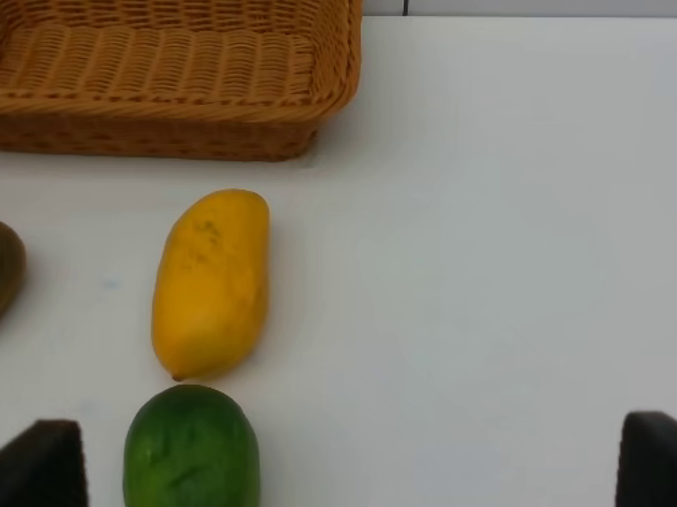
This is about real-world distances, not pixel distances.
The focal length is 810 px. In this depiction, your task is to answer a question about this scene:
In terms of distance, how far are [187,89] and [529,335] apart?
0.964 feet

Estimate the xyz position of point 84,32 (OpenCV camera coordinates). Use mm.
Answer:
(-191, -166, 611)

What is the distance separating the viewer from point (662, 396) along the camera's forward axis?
42.3cm

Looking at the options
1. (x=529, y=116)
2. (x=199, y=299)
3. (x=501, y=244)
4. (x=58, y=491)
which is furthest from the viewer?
(x=529, y=116)

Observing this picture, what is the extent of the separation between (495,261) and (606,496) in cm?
14.7

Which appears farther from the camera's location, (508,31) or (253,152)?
(508,31)

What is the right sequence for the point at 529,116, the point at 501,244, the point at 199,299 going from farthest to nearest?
the point at 529,116 > the point at 501,244 > the point at 199,299

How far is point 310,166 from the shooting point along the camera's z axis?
20.78 inches

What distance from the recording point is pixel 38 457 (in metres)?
0.102

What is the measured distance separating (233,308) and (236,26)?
11.34 inches

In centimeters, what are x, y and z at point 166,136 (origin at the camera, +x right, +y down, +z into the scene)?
(-10.6, -7.2, 49.7)

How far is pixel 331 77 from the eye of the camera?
0.500m

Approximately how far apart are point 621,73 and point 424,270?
239mm

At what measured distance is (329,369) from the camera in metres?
0.430

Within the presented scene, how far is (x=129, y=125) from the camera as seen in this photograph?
48.6 cm

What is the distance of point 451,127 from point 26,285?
11.44 inches

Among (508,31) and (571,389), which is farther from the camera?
(508,31)

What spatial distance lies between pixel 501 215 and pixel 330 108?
126 mm

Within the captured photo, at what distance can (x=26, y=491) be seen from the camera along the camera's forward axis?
9.7cm

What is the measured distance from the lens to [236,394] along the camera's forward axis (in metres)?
0.420

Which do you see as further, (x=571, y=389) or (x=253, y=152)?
(x=253, y=152)

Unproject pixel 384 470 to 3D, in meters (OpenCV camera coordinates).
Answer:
(0.022, 0.105, 0.394)

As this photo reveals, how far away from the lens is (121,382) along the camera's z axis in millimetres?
423
